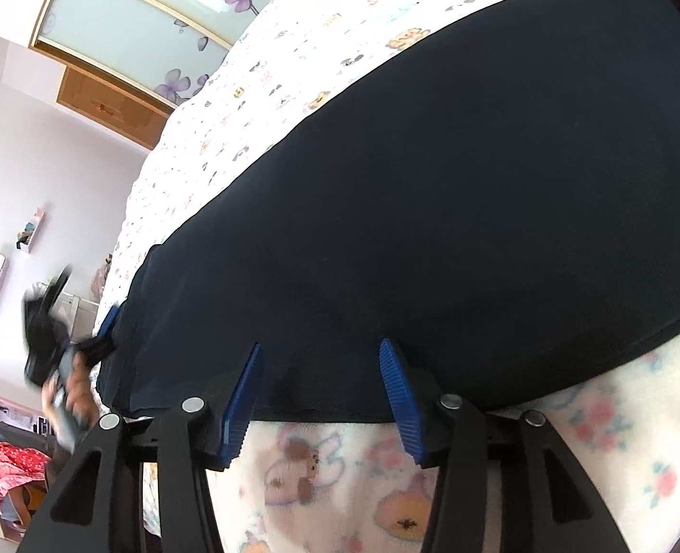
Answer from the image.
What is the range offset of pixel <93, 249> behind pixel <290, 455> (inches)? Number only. 72.4
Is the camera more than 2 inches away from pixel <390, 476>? Yep.
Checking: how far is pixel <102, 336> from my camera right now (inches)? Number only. 12.2
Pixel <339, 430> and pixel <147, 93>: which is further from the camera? pixel <147, 93>
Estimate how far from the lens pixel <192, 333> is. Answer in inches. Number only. 8.0
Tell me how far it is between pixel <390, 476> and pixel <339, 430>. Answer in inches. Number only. 1.3
